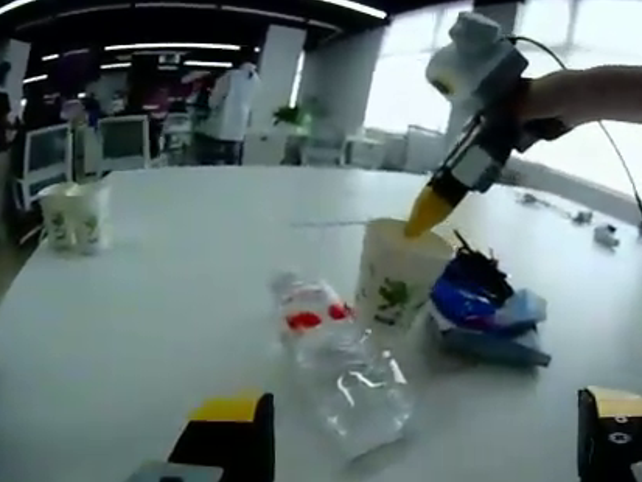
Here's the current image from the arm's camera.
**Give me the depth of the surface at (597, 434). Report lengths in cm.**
5.5 centimetres

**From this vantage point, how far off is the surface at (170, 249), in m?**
0.418 metres

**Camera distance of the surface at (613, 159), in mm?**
1662 millimetres

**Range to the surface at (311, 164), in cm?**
337.2 centimetres

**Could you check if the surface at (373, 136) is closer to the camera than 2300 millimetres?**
no

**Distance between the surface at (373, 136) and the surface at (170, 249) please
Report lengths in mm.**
3733 millimetres

